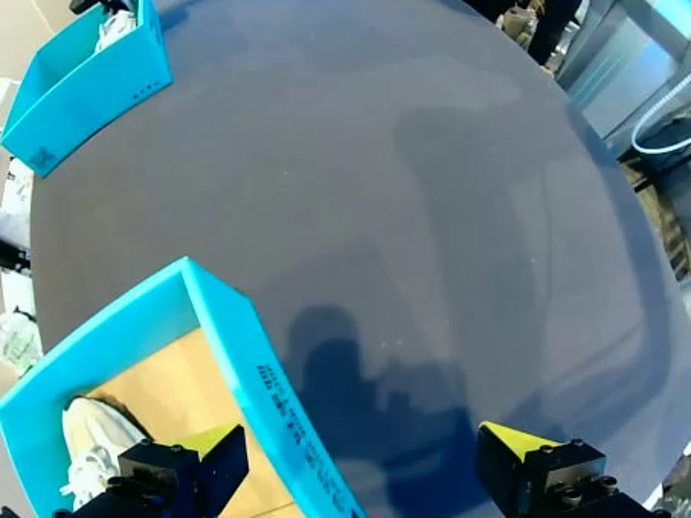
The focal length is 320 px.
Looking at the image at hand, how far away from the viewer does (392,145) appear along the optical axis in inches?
15.35

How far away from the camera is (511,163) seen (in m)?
0.391

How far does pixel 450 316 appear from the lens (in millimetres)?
326

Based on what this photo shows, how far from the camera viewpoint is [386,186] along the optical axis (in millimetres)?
371

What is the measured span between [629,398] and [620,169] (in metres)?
0.396

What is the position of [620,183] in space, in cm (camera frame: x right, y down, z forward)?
(47.0, -15.6, 40.2)

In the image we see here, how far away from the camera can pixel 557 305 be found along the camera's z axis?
0.333 metres

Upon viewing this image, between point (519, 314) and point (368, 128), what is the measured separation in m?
0.295

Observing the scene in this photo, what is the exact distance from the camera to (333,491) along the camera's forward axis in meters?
0.212

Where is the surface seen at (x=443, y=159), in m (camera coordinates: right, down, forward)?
(0.122, -0.131, 0.386)

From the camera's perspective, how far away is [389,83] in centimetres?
42.8

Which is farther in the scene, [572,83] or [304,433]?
[572,83]

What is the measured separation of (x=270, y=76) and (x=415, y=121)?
0.228 meters

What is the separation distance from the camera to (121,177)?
0.376m

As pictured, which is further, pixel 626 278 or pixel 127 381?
pixel 626 278

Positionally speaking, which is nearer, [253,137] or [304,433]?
[304,433]

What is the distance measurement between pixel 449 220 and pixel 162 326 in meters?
0.321
